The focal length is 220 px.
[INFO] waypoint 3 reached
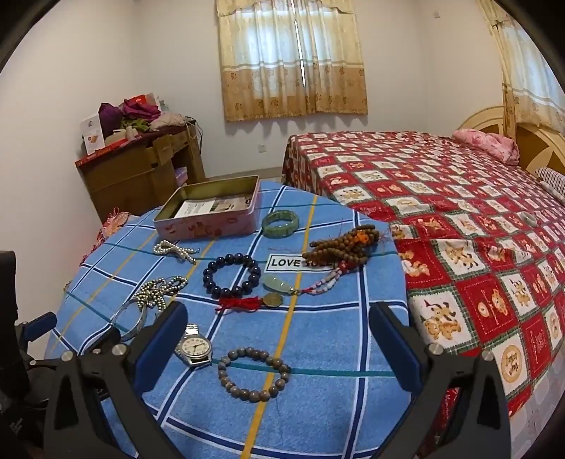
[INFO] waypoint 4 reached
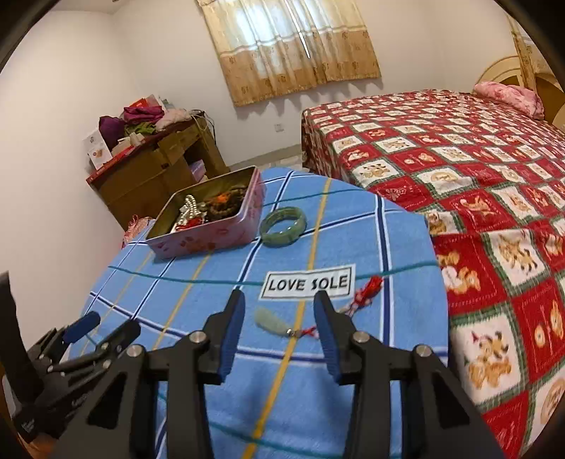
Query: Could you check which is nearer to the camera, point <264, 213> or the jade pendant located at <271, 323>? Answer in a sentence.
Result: Comparing point <264, 213> and the jade pendant located at <271, 323>, the smaller distance from the camera belongs to the jade pendant located at <271, 323>.
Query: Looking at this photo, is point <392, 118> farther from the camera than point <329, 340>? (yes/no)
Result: Yes
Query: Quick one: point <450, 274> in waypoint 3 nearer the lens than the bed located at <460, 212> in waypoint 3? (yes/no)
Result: Yes
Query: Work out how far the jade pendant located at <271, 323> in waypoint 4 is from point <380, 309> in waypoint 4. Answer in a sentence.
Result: A string stretched from the jade pendant located at <271, 323> in waypoint 4 to point <380, 309> in waypoint 4 would measure 0.10 meters.
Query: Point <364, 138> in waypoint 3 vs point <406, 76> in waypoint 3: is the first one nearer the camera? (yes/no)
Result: Yes
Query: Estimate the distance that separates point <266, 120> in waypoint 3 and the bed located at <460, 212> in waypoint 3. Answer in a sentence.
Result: As the crow flies, point <266, 120> in waypoint 3 to the bed located at <460, 212> in waypoint 3 is 2.09 meters.
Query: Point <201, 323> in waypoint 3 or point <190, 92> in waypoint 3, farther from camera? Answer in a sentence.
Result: Between point <201, 323> in waypoint 3 and point <190, 92> in waypoint 3, the more distant from the lens is point <190, 92> in waypoint 3.
